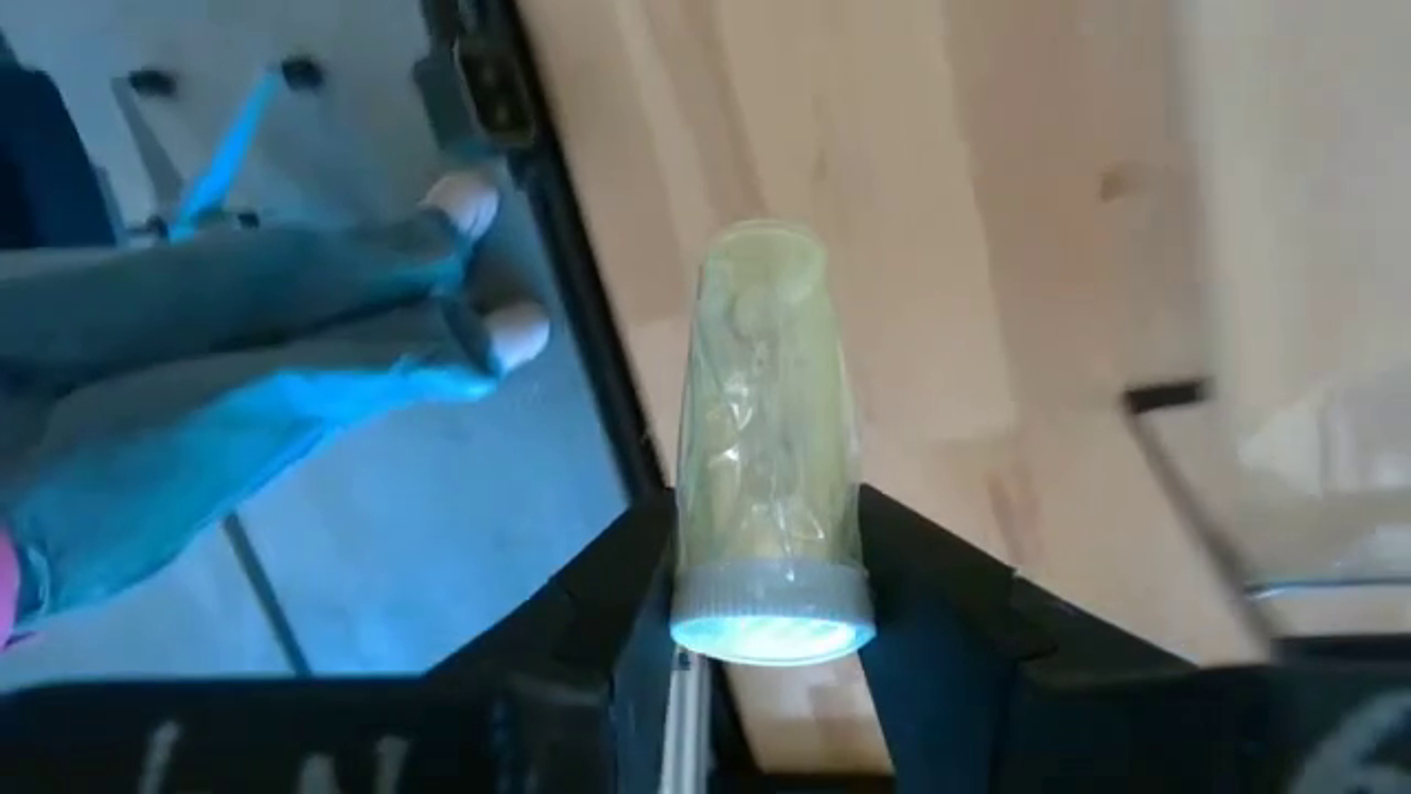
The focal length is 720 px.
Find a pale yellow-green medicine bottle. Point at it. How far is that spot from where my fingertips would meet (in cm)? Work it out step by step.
Where the fingertips would meet: pixel (770, 516), depth: about 10.9 cm
Pale yellow-green medicine bottle: pixel (768, 451), depth: about 9.5 cm
Ahead = object depth - fingertip depth = 9.5 - 10.9 = -1.4 cm
Right of the fingertips: about -0.2 cm
Down from the fingertips: about -1.1 cm
Distance = sqrt(ahead^2 + right^2 + down^2) = sqrt((-1.4)^2 + (-0.2)^2 + (-1.1)^2) = 1.8 cm
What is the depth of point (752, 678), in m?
0.438
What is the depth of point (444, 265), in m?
1.217
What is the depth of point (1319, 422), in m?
0.292
